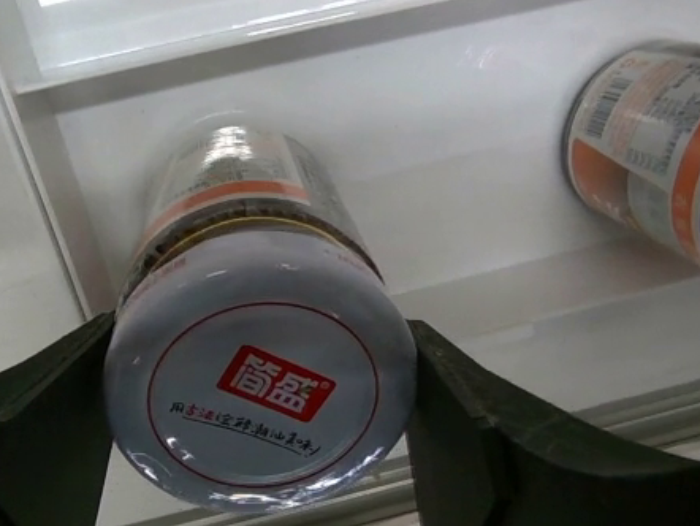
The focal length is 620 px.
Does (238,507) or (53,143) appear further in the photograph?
(53,143)

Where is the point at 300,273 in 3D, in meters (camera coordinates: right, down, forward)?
(-0.009, 0.002, 0.106)

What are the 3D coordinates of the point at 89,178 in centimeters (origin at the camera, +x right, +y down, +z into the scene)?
(-8.3, -2.7, 19.1)

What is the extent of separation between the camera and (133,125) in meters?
0.19

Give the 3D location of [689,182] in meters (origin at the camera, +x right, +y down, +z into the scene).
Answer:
(0.088, -0.021, 0.171)

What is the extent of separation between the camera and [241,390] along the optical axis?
0.11 m

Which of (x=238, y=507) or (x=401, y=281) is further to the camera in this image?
(x=401, y=281)

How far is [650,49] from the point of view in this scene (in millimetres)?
211

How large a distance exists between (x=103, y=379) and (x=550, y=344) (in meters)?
0.20

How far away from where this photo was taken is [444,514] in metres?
0.11

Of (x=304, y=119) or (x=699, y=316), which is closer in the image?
(x=304, y=119)

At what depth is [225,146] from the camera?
6.70 inches

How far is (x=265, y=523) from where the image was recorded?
269mm

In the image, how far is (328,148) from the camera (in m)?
0.21

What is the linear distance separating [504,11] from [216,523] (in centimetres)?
22.8

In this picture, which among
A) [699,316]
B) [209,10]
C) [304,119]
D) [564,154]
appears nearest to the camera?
[209,10]

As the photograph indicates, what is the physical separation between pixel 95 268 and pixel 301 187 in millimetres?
93

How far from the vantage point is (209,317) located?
105 millimetres

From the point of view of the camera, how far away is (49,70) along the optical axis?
176mm

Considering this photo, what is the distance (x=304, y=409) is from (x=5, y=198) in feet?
0.45

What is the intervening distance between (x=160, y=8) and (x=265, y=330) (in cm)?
11.8

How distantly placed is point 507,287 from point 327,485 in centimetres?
12.9

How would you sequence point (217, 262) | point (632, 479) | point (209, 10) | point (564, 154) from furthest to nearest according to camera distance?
point (564, 154) > point (209, 10) > point (217, 262) > point (632, 479)
